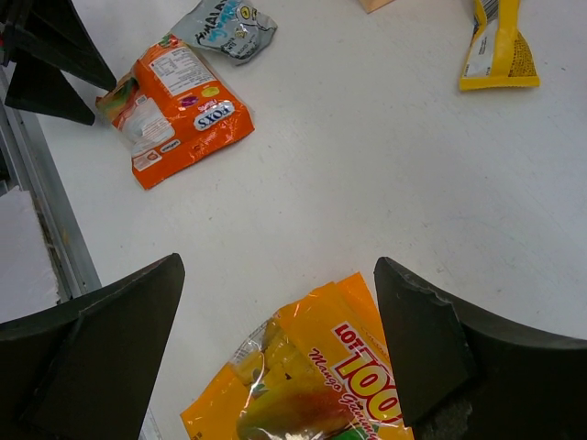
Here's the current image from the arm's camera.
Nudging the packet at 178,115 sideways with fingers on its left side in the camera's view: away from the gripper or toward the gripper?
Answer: Toward the gripper
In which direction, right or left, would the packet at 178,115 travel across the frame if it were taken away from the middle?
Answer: Left
